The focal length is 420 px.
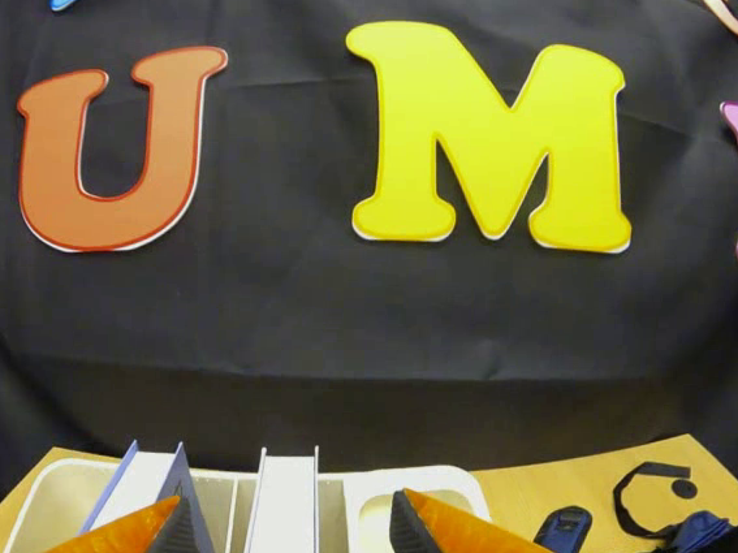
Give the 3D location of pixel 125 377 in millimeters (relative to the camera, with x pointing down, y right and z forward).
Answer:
(140, -302, 434)

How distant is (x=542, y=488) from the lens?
460mm

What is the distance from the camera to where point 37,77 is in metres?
0.363

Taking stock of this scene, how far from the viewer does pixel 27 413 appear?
444 millimetres

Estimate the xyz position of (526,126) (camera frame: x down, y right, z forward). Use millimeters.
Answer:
(-199, 188, 427)

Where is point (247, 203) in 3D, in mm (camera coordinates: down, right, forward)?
(-93, -129, 433)

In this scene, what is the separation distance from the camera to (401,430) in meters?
0.473

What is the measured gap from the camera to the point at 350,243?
1.462 ft

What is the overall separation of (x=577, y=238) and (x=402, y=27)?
343 millimetres

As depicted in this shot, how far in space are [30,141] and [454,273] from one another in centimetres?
56.9

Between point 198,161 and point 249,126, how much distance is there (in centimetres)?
7.3

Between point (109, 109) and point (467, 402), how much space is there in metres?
0.600

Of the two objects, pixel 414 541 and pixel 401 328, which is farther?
pixel 401 328

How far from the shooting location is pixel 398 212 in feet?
1.454

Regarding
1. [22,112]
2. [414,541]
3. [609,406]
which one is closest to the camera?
[414,541]

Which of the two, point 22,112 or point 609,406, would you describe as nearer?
point 22,112

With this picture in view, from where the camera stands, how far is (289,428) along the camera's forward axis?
0.461 metres

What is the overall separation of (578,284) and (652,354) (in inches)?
7.23

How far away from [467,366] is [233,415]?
28.9 cm

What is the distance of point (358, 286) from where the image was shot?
450 mm

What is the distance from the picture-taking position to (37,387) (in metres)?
0.432

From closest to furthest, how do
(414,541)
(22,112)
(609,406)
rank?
(414,541) < (22,112) < (609,406)

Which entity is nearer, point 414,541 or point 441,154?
point 414,541
